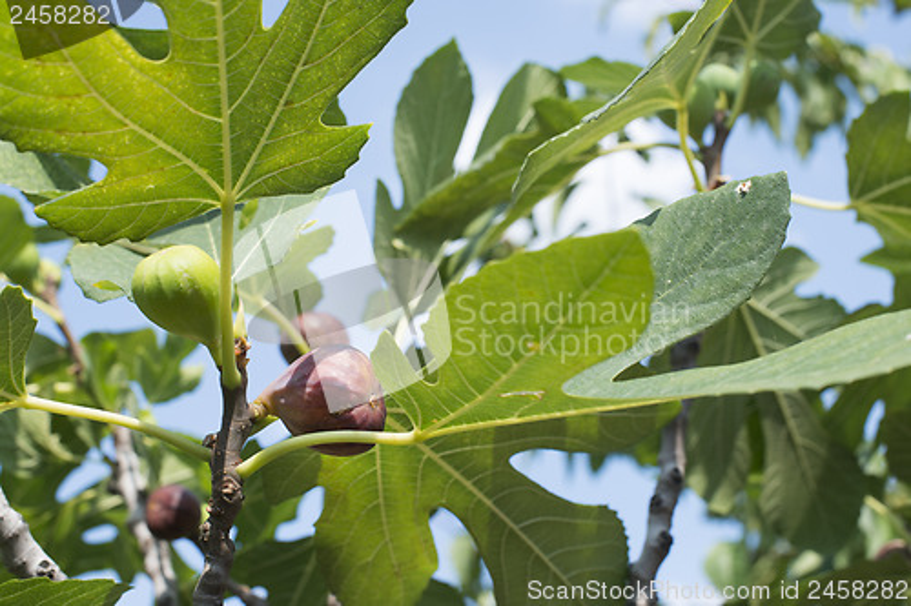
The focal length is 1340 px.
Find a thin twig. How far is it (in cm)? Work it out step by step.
Position in the image: (122, 474)
Edge pixels: (50, 281), (174, 605)
Apparent span = sqrt((174 - 50)^2 + (605 - 281)^2) = 347 px
Actual span ≈ 21.8 cm
Distance = focal length * actual span / apparent span = 1340 * 21.8 / 347 = 84.2 cm
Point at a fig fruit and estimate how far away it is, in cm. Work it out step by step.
Position in the image: (328, 397)
Edge pixels: (266, 388), (385, 406)
Apparent span = sqrt((385 - 266)^2 + (406 - 388)^2) = 120 px
Actual span ≈ 4.9 cm
Distance = focal length * actual span / apparent span = 1340 * 4.9 / 120 = 54.7 cm
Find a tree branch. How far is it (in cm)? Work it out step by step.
Position in the image: (225, 488)
Edge pixels: (210, 603), (243, 341)
Apparent span = sqrt((243 - 210)^2 + (603 - 341)^2) = 264 px
Actual span ≈ 10.6 cm
Distance = focal length * actual span / apparent span = 1340 * 10.6 / 264 = 53.8 cm
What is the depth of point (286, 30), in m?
0.521
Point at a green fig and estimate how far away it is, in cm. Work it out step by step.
Position in the image: (181, 293)
Edge pixels: (155, 253), (217, 350)
Apparent span = sqrt((217 - 155)^2 + (350 - 253)^2) = 115 px
Actual span ≈ 4.5 cm
Distance = focal length * actual span / apparent span = 1340 * 4.5 / 115 = 52.4 cm
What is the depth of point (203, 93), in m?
0.529
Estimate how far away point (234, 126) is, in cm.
54.0
